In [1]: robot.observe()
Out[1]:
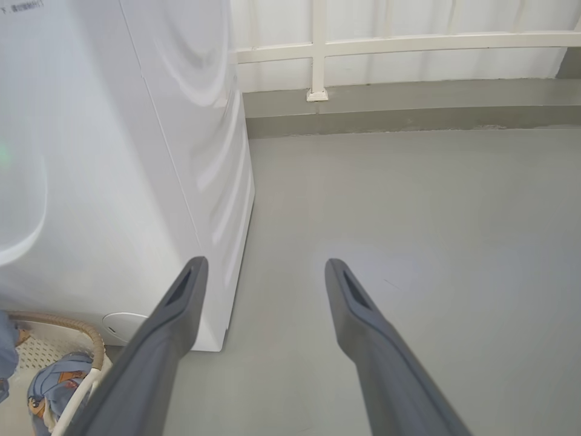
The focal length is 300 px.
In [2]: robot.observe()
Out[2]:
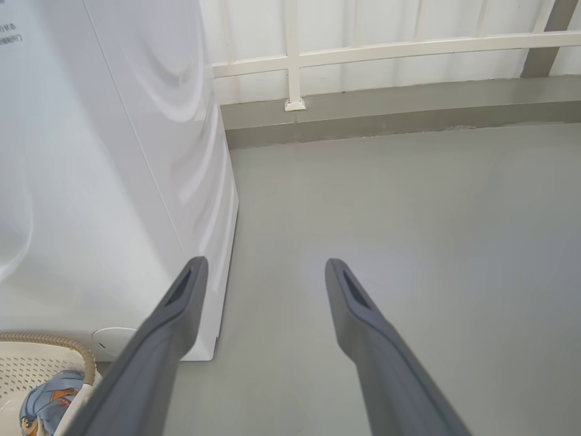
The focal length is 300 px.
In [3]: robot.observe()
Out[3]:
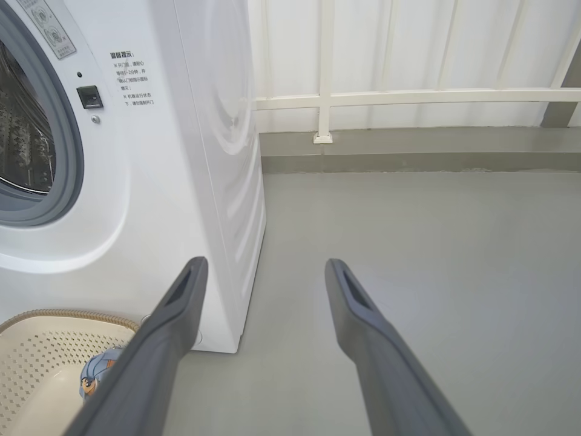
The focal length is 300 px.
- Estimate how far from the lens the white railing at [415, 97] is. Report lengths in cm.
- 105.1 centimeters
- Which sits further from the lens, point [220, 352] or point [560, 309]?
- point [560, 309]
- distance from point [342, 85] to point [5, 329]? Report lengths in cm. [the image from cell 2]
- 114.3 centimeters
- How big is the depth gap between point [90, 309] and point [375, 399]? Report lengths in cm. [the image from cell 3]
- 38.8 centimeters
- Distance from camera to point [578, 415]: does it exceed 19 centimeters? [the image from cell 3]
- yes
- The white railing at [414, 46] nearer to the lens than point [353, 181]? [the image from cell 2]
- no
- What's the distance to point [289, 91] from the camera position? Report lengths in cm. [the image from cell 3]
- 108.8 centimeters
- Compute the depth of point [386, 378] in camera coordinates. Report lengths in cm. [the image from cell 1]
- 6.6 centimeters
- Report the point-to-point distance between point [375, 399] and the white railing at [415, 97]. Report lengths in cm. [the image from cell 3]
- 114.8 centimeters
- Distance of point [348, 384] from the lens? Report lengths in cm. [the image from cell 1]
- 41.6 centimeters
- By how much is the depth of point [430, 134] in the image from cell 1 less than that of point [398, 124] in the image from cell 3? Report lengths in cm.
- 27.8 centimeters
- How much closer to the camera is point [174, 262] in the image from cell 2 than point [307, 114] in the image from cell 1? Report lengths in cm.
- 62.0 centimeters
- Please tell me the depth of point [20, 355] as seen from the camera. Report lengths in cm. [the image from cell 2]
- 36.3 centimeters
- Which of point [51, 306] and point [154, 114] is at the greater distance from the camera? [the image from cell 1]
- point [51, 306]
